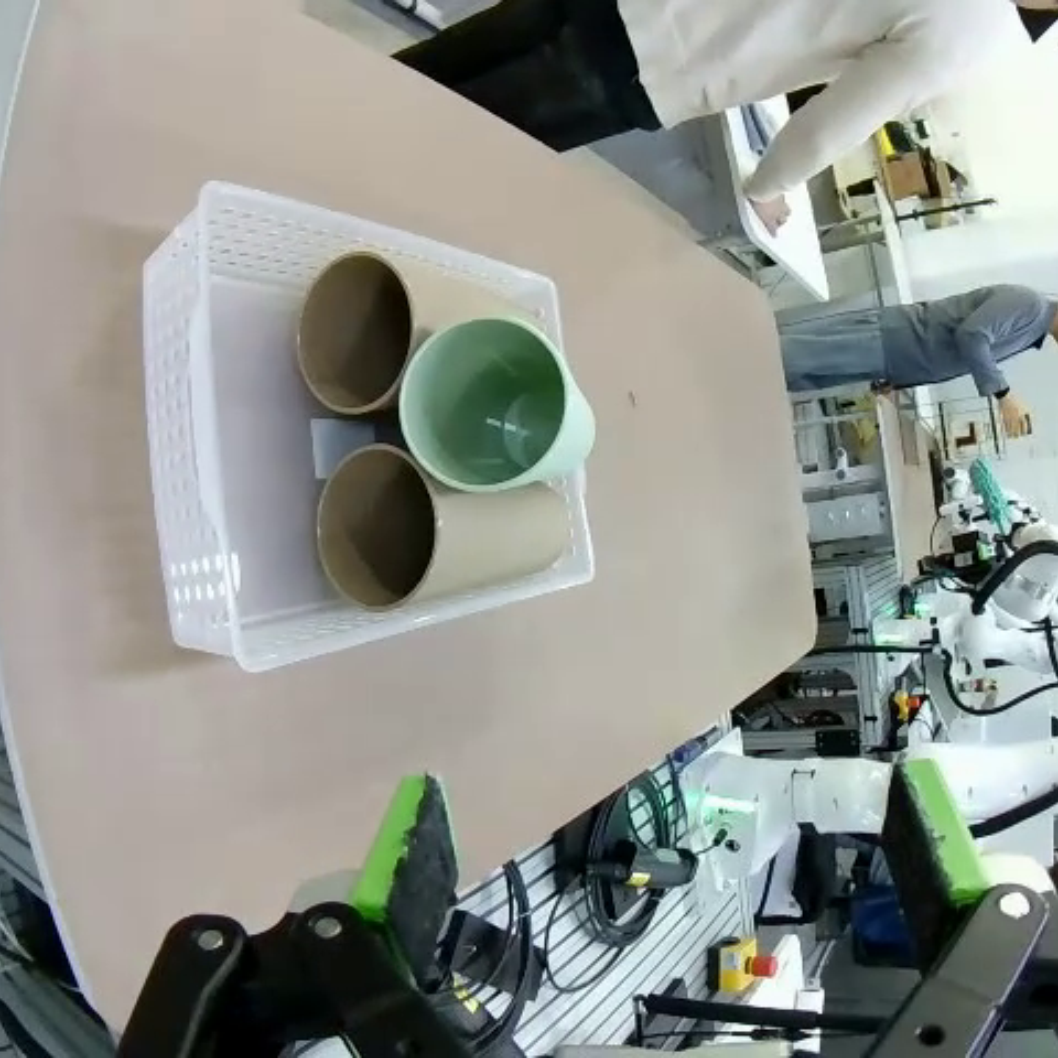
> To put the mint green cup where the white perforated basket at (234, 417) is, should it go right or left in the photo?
left
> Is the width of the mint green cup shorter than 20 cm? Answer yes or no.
yes
